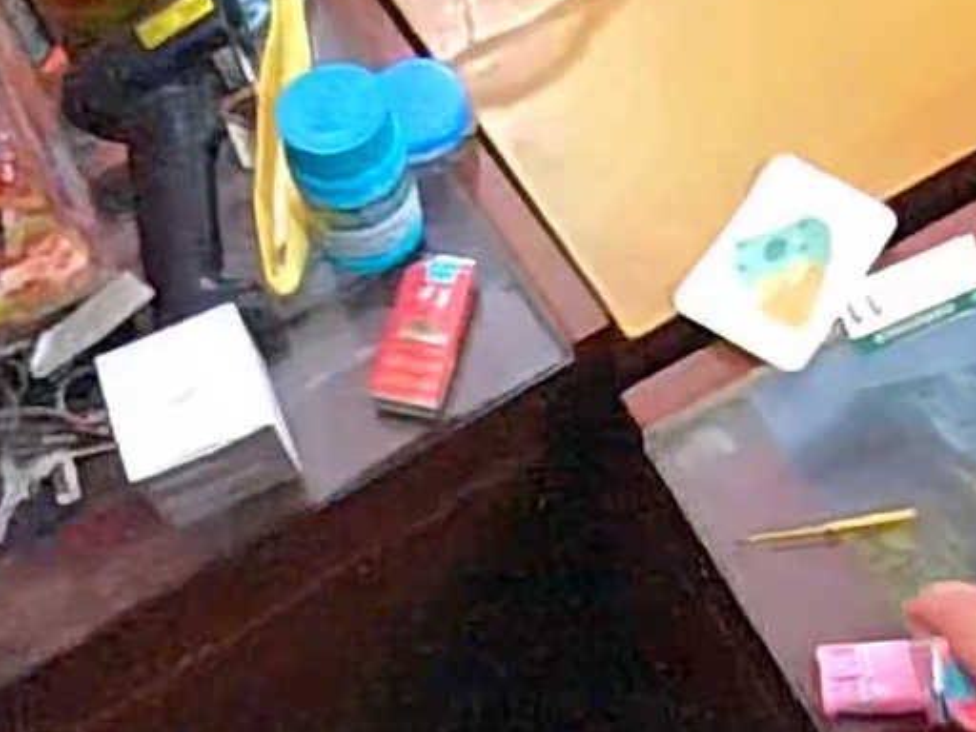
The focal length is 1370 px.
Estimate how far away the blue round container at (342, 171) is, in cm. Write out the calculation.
Opposite edges: (321, 65), (382, 276)
Real size ≈ 9.2 cm
Size in pixels = √((382 − 321)² + (276 − 65)²) = 220 px
Distance from the camera = focal length × real size ÷ size in pixels = 1370 × 9.2 ÷ 220 = 57.3 cm
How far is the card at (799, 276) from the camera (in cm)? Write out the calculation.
Opposite edges: (836, 177), (731, 345)
Real size ≈ 8.2 cm
Size in pixels = √((836 − 731)² + (345 − 177)²) = 198 px
Distance from the camera = focal length × real size ÷ size in pixels = 1370 × 8.2 ÷ 198 = 56.7 cm
